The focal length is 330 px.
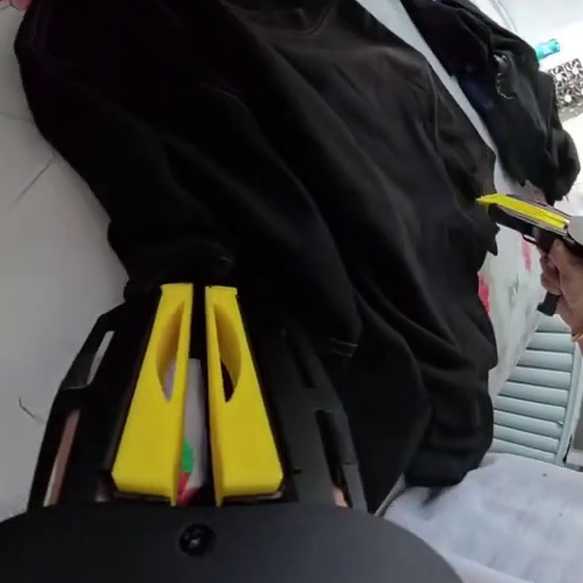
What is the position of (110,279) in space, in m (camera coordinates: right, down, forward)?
(-0.109, -0.007, 0.177)

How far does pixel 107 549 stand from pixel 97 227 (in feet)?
0.596

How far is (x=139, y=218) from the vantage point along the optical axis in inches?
7.06

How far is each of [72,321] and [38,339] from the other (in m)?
0.024

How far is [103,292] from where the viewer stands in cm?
17.4

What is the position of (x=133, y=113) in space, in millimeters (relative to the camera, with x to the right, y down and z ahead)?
(-96, -118, 175)

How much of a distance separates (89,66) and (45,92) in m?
0.036

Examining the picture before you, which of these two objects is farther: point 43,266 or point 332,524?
point 43,266

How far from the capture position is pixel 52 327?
0.155 m

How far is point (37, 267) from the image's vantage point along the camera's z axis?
149 millimetres

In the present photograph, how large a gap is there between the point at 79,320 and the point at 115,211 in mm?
72

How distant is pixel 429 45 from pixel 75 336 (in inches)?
27.68

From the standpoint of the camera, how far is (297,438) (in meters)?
0.073

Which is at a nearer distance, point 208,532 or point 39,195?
point 208,532

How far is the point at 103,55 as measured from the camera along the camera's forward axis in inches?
6.35

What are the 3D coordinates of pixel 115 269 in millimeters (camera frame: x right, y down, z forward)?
(-107, -14, 178)

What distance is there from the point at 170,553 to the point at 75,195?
19.6cm

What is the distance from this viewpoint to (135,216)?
17.8 centimetres

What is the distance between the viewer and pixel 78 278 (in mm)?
165

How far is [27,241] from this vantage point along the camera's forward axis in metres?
0.145

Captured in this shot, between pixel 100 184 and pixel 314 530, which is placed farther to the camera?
pixel 100 184
